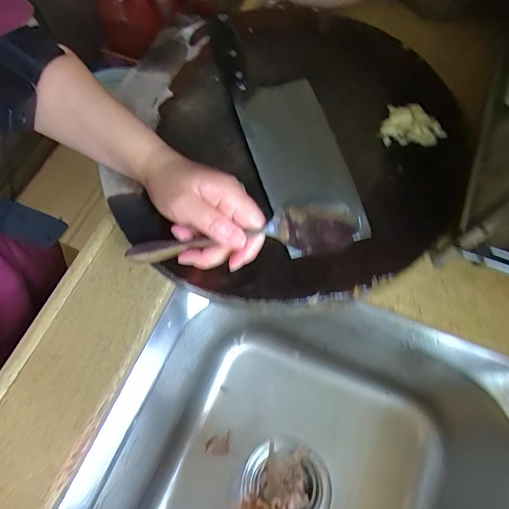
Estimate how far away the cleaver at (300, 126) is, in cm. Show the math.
Endpoints: (223, 20), (303, 257)
Actual size: about 24.6 cm
Apparent size = sqrt((303 - 223)^2 + (257 - 20)^2) = 250 px
Focal length: about 370 px
Distance from the camera = focal length * actual size / apparent size = 370 * 24.6 / 250 = 36.4 cm
